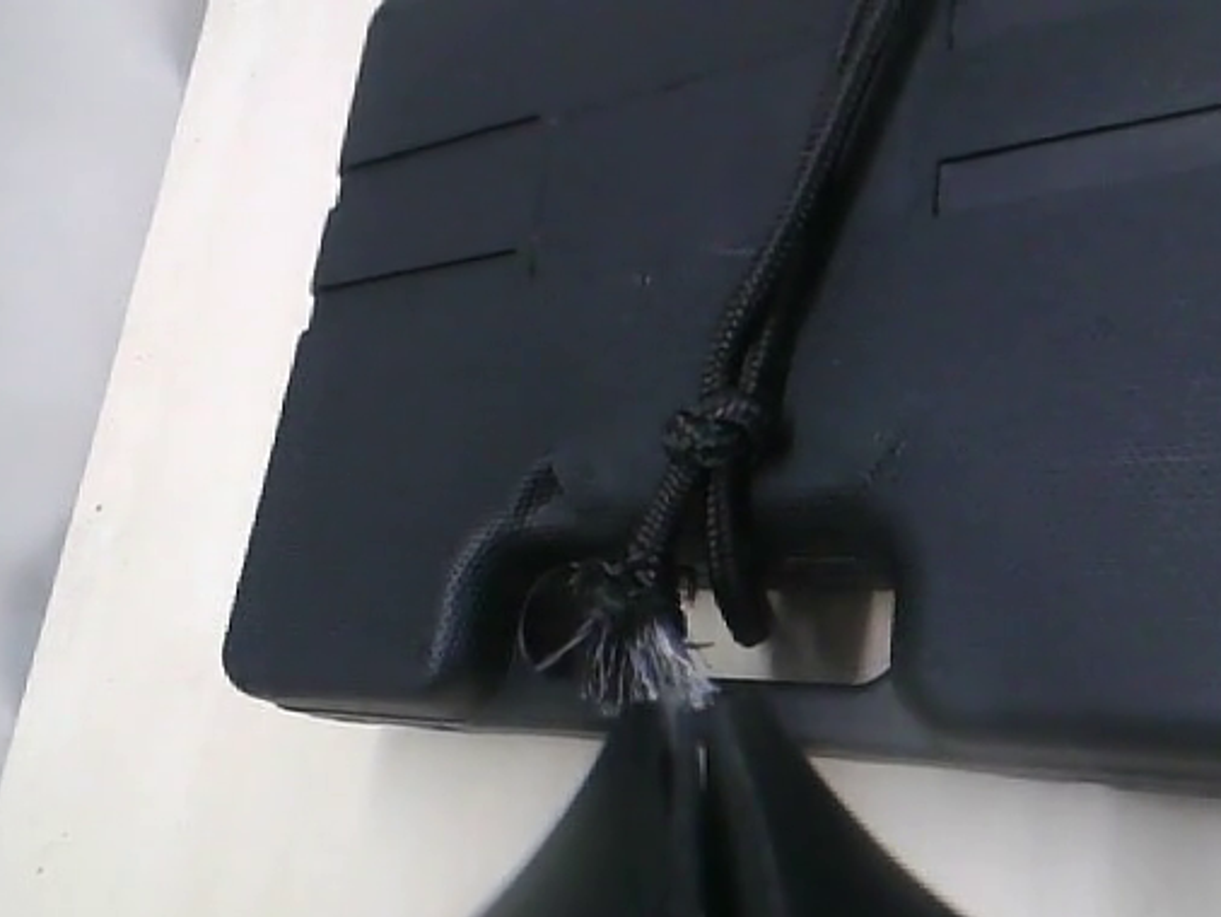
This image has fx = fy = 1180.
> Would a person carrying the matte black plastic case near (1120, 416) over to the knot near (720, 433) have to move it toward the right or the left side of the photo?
left
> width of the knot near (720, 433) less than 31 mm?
yes
